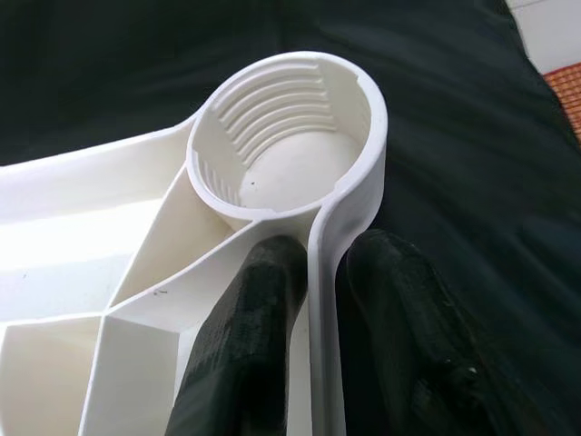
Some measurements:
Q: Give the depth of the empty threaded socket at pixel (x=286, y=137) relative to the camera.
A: Roughly 14.4 centimetres from the viewpoint.
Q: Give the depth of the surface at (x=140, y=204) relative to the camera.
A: Roughly 16.2 centimetres from the viewpoint.
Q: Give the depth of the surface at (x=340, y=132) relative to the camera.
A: Roughly 14.0 centimetres from the viewpoint.
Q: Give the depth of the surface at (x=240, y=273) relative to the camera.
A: Roughly 7.7 centimetres from the viewpoint.
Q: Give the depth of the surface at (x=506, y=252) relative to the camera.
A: Roughly 11.4 centimetres from the viewpoint.
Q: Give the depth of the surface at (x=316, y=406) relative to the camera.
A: Roughly 7.9 centimetres from the viewpoint.
